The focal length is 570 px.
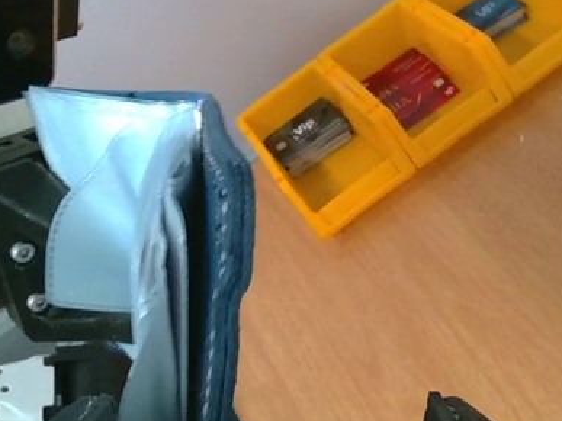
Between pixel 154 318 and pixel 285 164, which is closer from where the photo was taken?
pixel 154 318

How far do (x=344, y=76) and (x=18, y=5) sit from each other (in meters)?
0.494

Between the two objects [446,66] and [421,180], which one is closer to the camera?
[421,180]

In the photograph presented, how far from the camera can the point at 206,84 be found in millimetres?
707

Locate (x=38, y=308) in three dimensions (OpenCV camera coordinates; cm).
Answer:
(-8.4, 3.4, 19.4)

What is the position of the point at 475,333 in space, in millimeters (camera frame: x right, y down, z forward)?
(169, 107, 498)

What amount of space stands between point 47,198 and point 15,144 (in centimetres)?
3.1

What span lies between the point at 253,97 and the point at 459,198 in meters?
0.306

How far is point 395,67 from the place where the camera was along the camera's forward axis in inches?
27.48

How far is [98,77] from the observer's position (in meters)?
0.641

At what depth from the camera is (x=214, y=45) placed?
0.678m

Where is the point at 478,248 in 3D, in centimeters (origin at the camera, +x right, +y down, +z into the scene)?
(18.5, 3.6, 53.9)

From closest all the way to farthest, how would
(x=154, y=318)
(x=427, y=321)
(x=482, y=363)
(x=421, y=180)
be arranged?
(x=154, y=318)
(x=482, y=363)
(x=427, y=321)
(x=421, y=180)

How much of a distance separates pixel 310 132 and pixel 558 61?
26.6 cm

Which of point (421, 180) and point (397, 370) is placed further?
point (421, 180)

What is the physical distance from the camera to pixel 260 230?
661 millimetres

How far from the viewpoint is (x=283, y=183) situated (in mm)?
584

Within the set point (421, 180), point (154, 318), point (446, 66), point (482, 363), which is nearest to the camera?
point (154, 318)

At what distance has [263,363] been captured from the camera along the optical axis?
566mm

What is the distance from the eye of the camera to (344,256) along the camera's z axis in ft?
1.948

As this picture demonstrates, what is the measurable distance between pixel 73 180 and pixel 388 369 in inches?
15.74

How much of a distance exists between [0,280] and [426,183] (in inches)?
18.74

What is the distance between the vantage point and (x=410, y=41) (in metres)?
0.693
